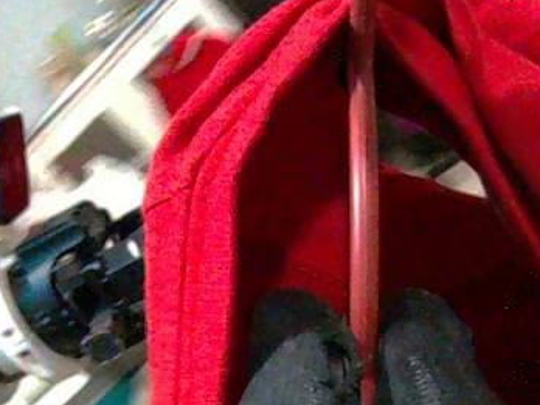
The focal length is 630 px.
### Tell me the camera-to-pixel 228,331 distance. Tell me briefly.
Depth: 8.7 centimeters.

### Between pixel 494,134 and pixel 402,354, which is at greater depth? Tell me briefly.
Pixel 494,134.

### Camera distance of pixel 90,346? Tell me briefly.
Approximately 26.5 centimeters.

